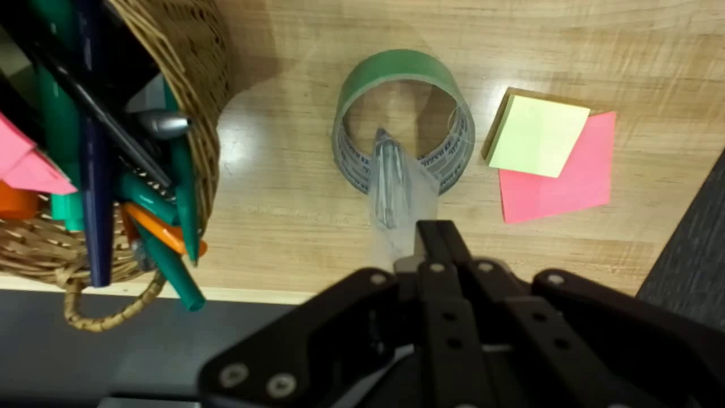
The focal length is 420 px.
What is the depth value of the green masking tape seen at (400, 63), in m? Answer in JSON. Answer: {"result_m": 0.234}
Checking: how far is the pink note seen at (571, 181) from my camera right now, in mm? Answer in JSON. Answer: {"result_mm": 303}
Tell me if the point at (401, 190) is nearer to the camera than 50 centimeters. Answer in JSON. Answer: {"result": true}
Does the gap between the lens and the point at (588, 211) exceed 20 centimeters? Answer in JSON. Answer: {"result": true}
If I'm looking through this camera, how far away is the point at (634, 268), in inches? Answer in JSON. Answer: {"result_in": 13.9}
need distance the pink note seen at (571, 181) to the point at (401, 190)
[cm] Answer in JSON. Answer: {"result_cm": 15.8}
